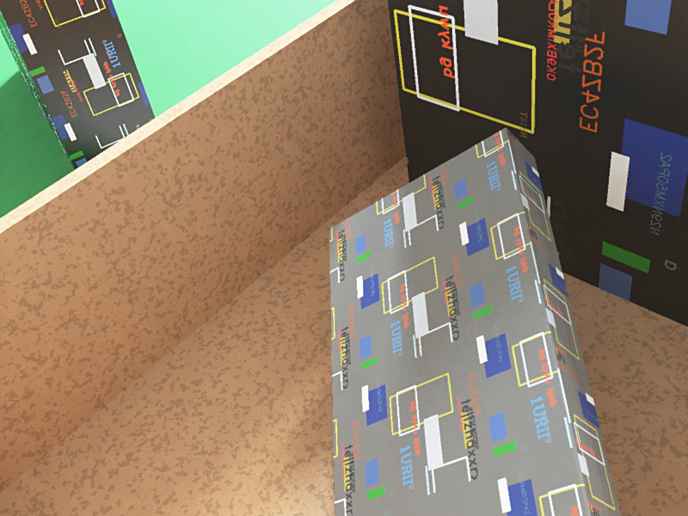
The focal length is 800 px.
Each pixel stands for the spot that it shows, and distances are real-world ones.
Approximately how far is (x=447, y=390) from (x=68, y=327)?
17.7 cm

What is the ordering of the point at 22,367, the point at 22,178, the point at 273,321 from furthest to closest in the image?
the point at 22,178 > the point at 273,321 > the point at 22,367

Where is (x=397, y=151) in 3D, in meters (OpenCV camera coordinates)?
(0.034, -0.066, 0.501)

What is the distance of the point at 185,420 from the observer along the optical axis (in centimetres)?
38.4

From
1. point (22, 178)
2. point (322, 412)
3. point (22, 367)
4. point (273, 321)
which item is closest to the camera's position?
point (22, 367)

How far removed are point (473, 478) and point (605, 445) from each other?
0.100 meters

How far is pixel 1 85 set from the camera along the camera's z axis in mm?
668

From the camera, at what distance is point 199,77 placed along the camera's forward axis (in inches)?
24.73

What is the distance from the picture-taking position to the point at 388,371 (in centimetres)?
31.8

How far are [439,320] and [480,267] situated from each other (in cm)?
2.6

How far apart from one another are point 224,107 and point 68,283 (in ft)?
0.354

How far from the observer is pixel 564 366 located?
0.895ft

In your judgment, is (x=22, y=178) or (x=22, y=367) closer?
(x=22, y=367)

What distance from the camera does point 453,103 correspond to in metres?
0.395

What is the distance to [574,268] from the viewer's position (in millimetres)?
409

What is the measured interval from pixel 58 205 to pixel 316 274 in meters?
0.154

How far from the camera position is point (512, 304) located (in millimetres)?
292

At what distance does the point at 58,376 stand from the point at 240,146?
13.9cm

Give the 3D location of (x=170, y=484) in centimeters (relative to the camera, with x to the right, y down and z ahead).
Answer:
(-7.8, 10.2, 36.0)

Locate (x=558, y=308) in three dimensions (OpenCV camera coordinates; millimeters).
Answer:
(79, 18, 294)

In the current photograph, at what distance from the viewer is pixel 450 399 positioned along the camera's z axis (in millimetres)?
291

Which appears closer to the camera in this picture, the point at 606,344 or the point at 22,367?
the point at 22,367

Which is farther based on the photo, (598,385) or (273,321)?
(273,321)
